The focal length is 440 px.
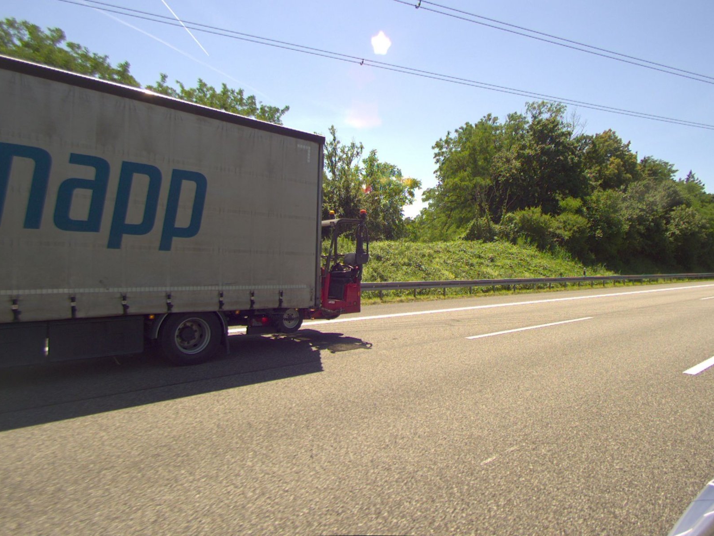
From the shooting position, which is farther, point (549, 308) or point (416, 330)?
point (549, 308)

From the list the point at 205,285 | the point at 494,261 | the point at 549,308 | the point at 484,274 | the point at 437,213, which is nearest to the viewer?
the point at 205,285

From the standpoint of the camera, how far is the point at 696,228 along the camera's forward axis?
53179 mm

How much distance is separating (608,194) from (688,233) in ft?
74.7

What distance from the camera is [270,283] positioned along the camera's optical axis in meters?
7.24

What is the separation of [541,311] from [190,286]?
10973 millimetres

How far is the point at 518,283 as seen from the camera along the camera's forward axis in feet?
87.7

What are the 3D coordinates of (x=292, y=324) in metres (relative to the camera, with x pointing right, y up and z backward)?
(-1.20, -1.01, -8.26)

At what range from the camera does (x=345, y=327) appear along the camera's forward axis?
10290 mm

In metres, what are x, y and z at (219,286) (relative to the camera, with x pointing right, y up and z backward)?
(-2.06, -0.27, -6.70)

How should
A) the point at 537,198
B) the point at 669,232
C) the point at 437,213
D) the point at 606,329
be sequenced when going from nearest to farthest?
the point at 606,329
the point at 537,198
the point at 437,213
the point at 669,232

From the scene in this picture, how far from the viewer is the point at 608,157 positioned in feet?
189

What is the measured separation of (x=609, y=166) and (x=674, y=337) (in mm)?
54421

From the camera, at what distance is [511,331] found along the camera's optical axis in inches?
380

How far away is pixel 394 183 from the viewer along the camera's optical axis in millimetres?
32758

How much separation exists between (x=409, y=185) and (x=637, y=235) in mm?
30717

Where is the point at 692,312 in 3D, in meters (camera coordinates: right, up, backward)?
(10.41, -1.33, -13.49)

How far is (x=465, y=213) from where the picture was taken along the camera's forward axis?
6210cm

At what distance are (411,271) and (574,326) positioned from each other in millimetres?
13335

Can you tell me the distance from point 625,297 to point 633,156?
46.1 metres

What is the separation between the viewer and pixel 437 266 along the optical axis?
24632 mm

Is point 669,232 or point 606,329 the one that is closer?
point 606,329

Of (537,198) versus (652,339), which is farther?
(537,198)
